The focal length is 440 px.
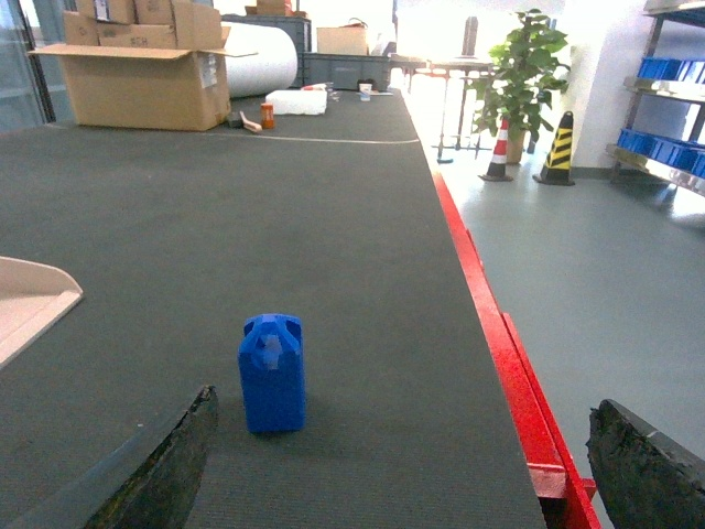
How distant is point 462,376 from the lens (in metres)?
0.422

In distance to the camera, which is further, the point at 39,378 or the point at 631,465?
the point at 39,378

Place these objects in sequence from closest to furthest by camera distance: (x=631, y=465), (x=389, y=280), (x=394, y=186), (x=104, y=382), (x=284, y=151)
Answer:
(x=631, y=465) < (x=104, y=382) < (x=389, y=280) < (x=394, y=186) < (x=284, y=151)

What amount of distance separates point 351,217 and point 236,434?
531 millimetres

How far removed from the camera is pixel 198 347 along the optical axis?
44.9cm

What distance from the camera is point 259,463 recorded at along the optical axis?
1.068 feet

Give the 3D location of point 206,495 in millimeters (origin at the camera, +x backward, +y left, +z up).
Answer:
(-302, 105, -150)

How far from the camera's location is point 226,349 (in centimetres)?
44.8

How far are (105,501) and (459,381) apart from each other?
382mm

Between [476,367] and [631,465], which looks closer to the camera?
[631,465]

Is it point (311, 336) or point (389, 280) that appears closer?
point (311, 336)

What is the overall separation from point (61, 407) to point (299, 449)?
0.210 metres

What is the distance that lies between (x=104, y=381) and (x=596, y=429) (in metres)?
0.422

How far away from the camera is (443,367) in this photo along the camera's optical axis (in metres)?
0.434

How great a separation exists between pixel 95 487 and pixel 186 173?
3.507 ft

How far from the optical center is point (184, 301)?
530 mm

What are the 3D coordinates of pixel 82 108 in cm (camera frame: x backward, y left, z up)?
(-146.9, 93.4, 56.7)

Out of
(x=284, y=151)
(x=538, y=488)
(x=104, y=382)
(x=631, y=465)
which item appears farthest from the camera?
(x=284, y=151)

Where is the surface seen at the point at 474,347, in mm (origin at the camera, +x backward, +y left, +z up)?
(-464, -120, -75)

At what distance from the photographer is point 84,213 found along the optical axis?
788 millimetres

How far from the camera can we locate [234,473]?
0.318 metres

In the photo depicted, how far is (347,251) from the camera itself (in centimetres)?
68.4

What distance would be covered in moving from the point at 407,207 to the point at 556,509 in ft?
2.072
